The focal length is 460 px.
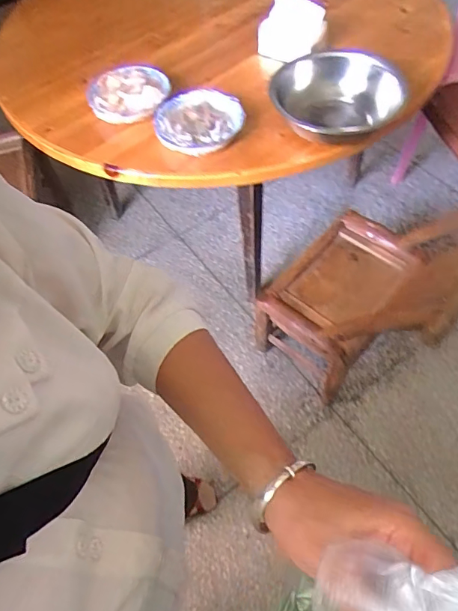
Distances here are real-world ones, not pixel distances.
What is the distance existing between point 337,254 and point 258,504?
0.987 meters

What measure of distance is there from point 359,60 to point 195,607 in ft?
4.143

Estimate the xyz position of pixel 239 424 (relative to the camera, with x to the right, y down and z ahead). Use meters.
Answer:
(0.007, 0.078, 0.305)

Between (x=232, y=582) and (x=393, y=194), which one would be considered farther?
(x=393, y=194)

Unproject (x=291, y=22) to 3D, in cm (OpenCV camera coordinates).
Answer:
(14.1, -63.7, 104.6)

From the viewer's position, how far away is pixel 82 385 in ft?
0.884

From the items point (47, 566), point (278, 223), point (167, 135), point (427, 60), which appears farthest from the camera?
point (278, 223)

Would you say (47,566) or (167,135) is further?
(167,135)

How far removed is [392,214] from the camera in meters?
1.701

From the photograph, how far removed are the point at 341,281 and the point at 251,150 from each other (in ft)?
1.391

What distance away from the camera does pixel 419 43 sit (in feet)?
3.677

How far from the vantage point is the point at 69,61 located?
1219 millimetres

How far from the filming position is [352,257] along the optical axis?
1.201 metres

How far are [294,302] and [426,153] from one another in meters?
1.026

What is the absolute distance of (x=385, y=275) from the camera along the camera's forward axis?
45.53 inches

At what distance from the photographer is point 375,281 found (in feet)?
3.792

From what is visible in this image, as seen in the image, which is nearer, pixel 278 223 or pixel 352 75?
pixel 352 75

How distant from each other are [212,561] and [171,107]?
1.057m

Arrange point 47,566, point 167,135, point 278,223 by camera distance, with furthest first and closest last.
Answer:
1. point 278,223
2. point 167,135
3. point 47,566

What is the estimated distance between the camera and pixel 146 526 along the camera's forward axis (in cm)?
32.9

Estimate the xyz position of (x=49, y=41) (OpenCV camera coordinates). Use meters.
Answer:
(-0.497, -0.729, 1.281)

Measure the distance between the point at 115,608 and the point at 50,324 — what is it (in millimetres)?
181

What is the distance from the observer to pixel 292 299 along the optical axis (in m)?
1.122
